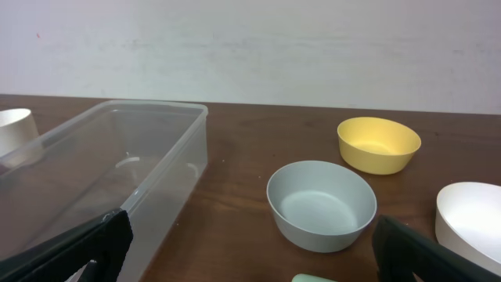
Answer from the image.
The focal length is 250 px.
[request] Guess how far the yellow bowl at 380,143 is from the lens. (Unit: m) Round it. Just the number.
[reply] 0.44
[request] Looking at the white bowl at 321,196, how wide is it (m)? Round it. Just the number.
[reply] 0.12
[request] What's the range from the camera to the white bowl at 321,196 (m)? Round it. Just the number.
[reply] 0.34
